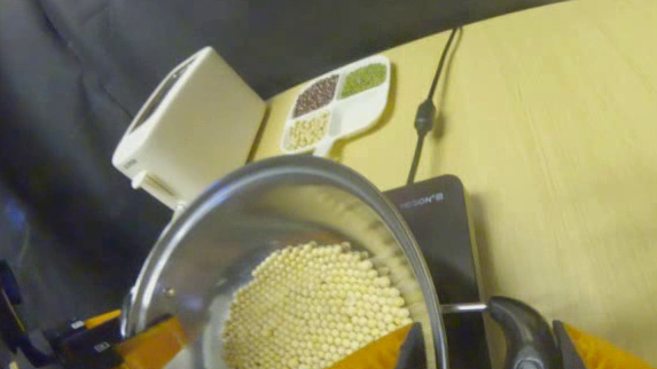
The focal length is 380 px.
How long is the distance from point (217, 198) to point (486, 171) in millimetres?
231

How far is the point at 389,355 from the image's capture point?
122 mm

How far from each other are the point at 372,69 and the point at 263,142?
0.650 feet

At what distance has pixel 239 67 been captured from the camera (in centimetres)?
53.2

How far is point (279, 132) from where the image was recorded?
0.539m

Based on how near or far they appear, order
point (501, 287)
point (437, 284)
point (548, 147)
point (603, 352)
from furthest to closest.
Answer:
point (548, 147), point (501, 287), point (437, 284), point (603, 352)

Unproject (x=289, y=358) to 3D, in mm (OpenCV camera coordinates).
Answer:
(-38, 128, 226)

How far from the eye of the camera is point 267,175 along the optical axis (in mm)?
236

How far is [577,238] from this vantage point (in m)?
0.222

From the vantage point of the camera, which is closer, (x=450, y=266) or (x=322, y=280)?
(x=450, y=266)

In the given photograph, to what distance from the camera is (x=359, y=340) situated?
0.661 ft

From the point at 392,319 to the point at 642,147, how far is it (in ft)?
0.842

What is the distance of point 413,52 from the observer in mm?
501

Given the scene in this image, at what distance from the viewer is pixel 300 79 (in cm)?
55.6

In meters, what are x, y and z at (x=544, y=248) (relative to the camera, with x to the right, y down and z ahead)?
(0.157, 0.056, 0.236)

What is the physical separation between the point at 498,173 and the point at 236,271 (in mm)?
245

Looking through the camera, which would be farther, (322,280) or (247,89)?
(247,89)
